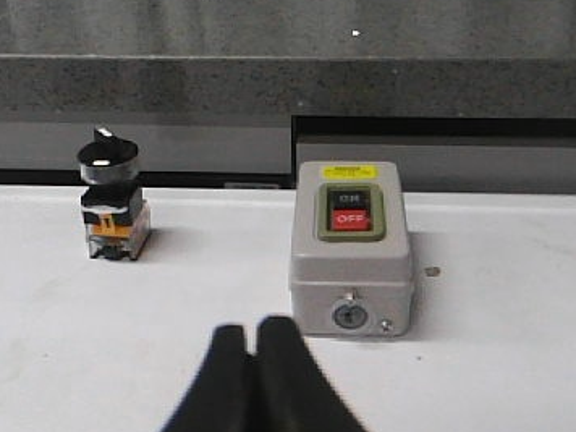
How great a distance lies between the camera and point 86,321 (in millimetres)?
419

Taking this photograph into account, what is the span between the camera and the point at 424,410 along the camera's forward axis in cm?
36.1

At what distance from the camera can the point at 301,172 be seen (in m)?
0.45

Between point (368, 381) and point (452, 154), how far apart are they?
0.640 feet

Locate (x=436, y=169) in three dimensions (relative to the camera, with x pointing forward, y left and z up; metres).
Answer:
(0.525, -0.096, 0.031)

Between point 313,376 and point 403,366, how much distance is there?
298 millimetres

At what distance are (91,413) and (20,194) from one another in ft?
0.73

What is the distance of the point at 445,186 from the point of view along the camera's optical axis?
0.53 m

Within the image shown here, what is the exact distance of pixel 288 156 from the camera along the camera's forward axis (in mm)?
533

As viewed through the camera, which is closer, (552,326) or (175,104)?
(552,326)

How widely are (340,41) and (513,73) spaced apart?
0.11 metres

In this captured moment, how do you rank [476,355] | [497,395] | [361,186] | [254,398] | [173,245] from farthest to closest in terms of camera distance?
[173,245] → [361,186] → [476,355] → [497,395] → [254,398]

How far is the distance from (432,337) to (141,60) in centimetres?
24.3

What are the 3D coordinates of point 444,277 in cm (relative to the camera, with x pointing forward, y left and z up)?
(44.7, -8.5, -3.3)

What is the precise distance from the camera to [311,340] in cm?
40.2

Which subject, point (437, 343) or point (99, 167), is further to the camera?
point (99, 167)

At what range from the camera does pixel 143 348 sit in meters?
0.40

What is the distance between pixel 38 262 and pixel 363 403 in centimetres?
21.4

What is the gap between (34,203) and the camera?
52.6 cm

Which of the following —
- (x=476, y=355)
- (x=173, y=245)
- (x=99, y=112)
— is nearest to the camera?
(x=476, y=355)

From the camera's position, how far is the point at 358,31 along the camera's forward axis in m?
0.53

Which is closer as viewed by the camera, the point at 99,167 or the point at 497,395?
the point at 497,395

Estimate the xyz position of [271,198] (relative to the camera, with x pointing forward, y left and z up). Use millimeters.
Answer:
(528, 11, 12)
